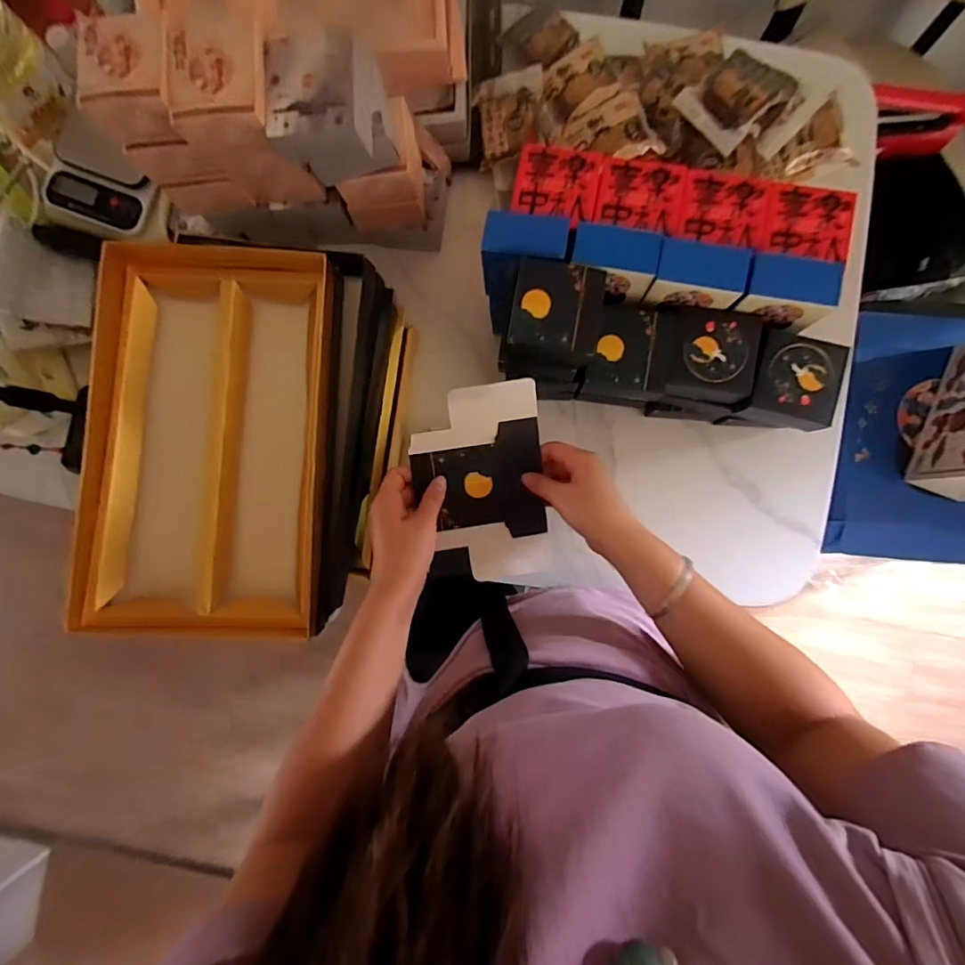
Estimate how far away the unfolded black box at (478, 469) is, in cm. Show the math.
Endpoints: (468, 387), (485, 582)
Physical size ≈ 19.6 cm
Apparent size = √((485 - 468)² + (582 - 387)²) = 196 px
Focal length ≈ 500 px
Distance = focal length · physical size / apparent size = 500 · 19.6 / 196 = 50.0 cm
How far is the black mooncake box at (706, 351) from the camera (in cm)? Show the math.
Endpoints: (653, 351), (757, 363)
Physical size ≈ 11.5 cm
Apparent size = √((757 - 653)² + (363 - 351)²) = 105 px
Distance = focal length · physical size / apparent size = 500 · 11.5 / 105 = 54.8 cm
